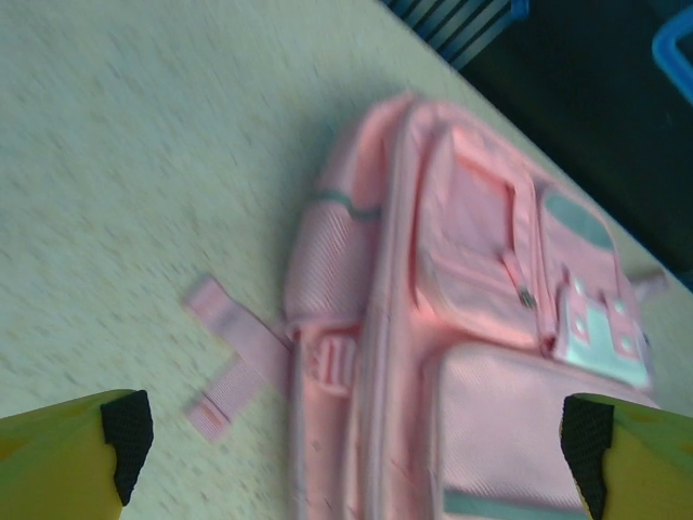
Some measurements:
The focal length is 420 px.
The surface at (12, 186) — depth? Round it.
23 cm
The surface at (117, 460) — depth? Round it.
8 cm
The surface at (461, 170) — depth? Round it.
32 cm
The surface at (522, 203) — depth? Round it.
34 cm
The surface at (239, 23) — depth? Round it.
34 cm
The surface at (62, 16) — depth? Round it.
27 cm
